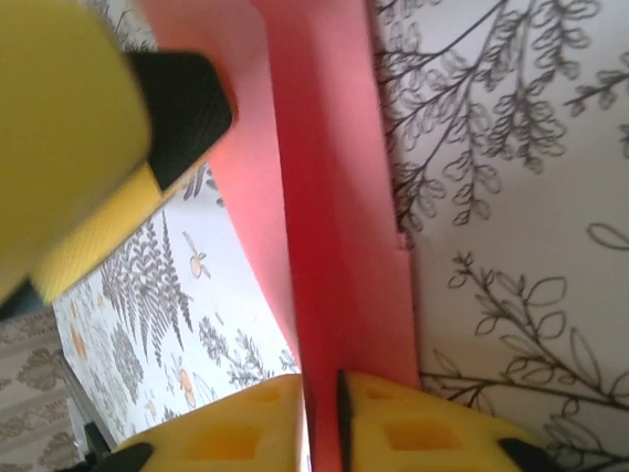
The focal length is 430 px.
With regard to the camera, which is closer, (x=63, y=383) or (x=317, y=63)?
(x=317, y=63)

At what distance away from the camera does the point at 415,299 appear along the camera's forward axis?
0.261ft

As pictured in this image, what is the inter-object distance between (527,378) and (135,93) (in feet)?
0.215

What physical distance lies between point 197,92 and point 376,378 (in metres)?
0.065

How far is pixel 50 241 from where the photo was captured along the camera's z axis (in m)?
0.036

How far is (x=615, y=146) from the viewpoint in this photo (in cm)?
5.0

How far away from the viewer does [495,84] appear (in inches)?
2.34

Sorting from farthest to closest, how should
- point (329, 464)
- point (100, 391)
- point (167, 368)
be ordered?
point (100, 391), point (167, 368), point (329, 464)

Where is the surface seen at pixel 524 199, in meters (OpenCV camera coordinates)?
(0.029, -0.005, 0.060)

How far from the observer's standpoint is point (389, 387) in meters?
0.081

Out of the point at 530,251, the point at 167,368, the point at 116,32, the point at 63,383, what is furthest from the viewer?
the point at 63,383

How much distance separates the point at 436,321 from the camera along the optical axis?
0.252ft

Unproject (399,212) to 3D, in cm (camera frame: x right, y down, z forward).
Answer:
(1.5, -0.4, 7.8)

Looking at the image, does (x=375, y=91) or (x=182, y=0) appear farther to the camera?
(x=182, y=0)

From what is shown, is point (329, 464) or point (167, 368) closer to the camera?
point (329, 464)

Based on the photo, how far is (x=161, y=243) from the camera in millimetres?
182

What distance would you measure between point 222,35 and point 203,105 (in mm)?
21

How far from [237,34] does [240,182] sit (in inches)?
1.38

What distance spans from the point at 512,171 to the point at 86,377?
0.508m

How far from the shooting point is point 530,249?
0.061 metres

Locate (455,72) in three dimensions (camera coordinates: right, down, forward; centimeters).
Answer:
(2.1, -2.5, 6.4)

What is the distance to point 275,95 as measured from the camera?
0.083 metres

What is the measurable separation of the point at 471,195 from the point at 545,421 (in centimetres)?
3.6
